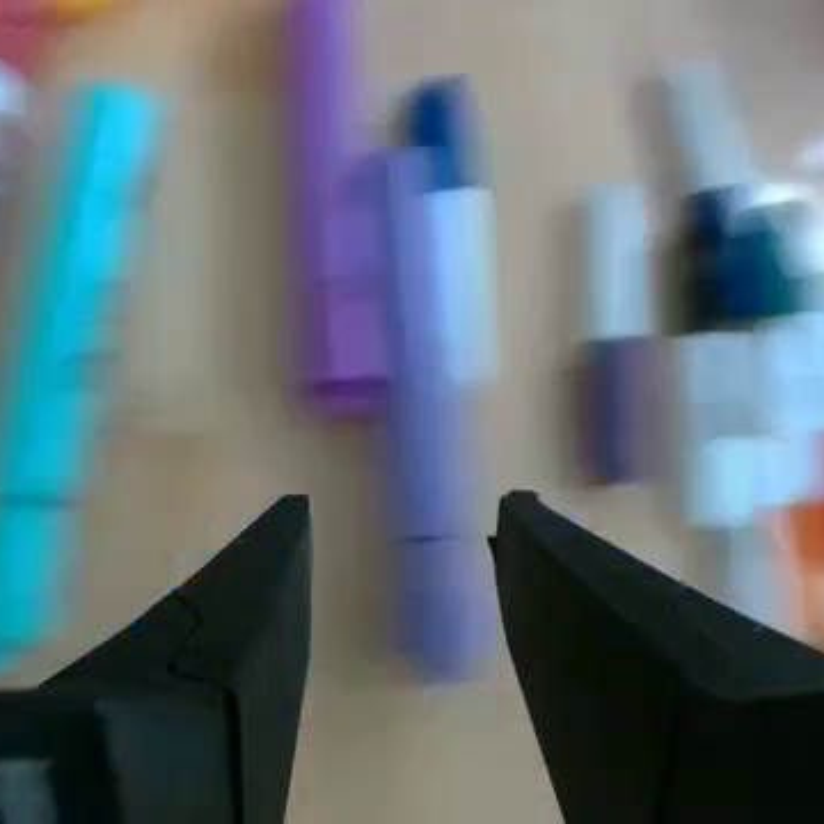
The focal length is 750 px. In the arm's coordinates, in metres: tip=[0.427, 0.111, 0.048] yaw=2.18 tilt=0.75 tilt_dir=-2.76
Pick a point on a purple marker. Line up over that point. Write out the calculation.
Purple marker: at (342, 300)
Where the gripper would land: (343, 590)
Gap right in the picture ≈ -0.004 m
Gap up in the picture ≈ 0.061 m
Picture right, in the arm's axes = (cos(yaw), sin(yaw)) = (cos(2.18), sin(2.18)) = (-0.572, 0.820)
Picture up, in the arm's axes = (-sin(yaw), cos(yaw)) = (-0.820, -0.572)
Move = gap right × picture right + gap up × picture up = -0.004 × (-0.572, 0.820) + 0.061 × (-0.820, -0.572) = (-0.048, -0.038) m
New position = tip + move = (0.427, 0.111) + (-0.048, -0.038) = (0.379, 0.073) m
Distance to move = √((-0.048)² + (-0.038)²) = 0.061 m
Already lined up (within 0.02 m)? 0.061 ≥ 0.02, so no
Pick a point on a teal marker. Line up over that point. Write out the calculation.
Teal marker: at (37, 458)
Where the gripper would land: (343, 590)
Gap right in the picture ≈ -0.063 m
Gap up in the picture ≈ 0.020 m
Picture right, in the arm's axes = (cos(yaw), sin(yaw)) = (cos(2.18), sin(2.18)) = (-0.572, 0.820)
Picture up, in the arm's axes = (-sin(yaw), cos(yaw)) = (-0.820, -0.572)
Move = gap right × picture right + gap up × picture up = -0.063 × (-0.572, 0.820) + 0.020 × (-0.820, -0.572) = (0.020, -0.063) m
New position = tip + move = (0.427, 0.111) + (0.020, -0.063) = (0.447, 0.048) m
Distance to move = √(0.020² + (-0.063)²) = 0.066 m
Already lined up (within 0.02 m)? 0.066 ≥ 0.02, so no
